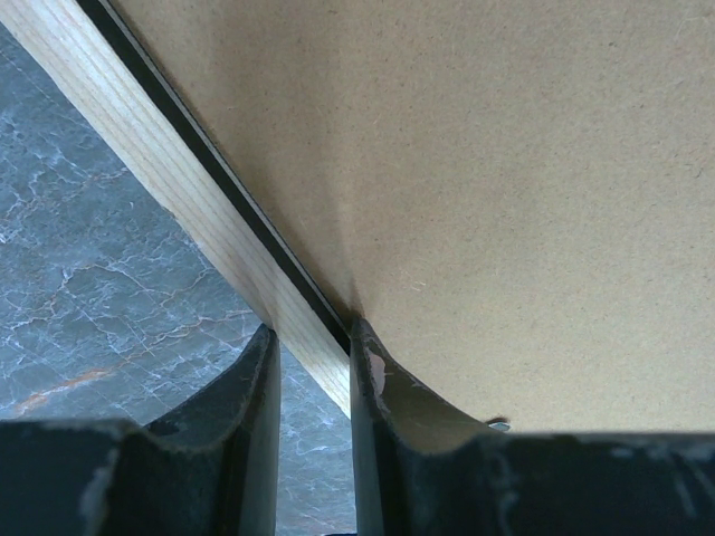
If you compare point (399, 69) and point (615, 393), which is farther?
point (615, 393)

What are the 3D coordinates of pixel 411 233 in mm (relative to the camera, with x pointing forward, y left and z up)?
(139, -15, 10)

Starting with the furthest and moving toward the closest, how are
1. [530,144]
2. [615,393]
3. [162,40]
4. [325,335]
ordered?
[615,393], [325,335], [530,144], [162,40]

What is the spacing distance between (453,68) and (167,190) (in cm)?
7.7

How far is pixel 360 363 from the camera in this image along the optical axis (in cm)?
10.4

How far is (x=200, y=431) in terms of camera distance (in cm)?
6.8

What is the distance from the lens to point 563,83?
11.5 centimetres

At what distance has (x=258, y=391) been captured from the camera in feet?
0.293

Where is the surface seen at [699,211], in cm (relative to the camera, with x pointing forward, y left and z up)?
(14.0, -9.5, 1.6)

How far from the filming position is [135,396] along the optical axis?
185mm

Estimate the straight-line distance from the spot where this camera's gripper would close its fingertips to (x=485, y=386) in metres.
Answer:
0.072

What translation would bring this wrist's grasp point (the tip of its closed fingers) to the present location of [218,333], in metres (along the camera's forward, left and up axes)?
(0.016, 0.035, -0.004)

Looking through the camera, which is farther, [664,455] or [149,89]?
[149,89]

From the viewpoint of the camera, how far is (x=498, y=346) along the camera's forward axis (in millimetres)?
169

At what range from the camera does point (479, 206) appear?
0.441 feet

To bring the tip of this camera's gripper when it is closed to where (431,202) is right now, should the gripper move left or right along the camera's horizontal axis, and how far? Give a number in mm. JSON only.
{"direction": "right", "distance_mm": 33}

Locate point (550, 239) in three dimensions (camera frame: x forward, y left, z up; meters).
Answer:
(0.143, -0.055, 0.008)

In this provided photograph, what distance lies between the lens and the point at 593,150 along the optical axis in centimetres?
12.6

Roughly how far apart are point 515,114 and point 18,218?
0.137m

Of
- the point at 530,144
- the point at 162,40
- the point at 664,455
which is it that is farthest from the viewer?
the point at 530,144

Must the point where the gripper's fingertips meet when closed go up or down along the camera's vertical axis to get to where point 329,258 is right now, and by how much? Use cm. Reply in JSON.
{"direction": "up", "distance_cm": 2.2}

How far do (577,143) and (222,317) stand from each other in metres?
0.116

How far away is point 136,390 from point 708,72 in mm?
202

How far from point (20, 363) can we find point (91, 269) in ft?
0.200

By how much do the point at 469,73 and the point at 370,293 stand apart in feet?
0.227

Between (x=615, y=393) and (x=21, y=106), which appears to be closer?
(x=21, y=106)

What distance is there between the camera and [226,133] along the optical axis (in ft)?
0.387
